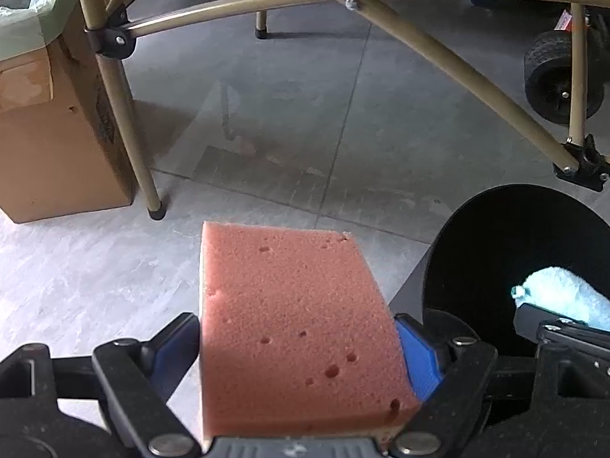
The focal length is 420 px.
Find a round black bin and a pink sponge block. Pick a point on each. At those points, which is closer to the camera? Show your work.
Round black bin: pixel (511, 231), depth ≈ 34.9 cm
Pink sponge block: pixel (300, 344), depth ≈ 12.2 cm
Comparison: 12.2 < 34.9
Closer: pink sponge block
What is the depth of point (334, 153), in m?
0.652
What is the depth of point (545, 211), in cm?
31.8
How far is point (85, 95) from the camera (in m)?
0.407
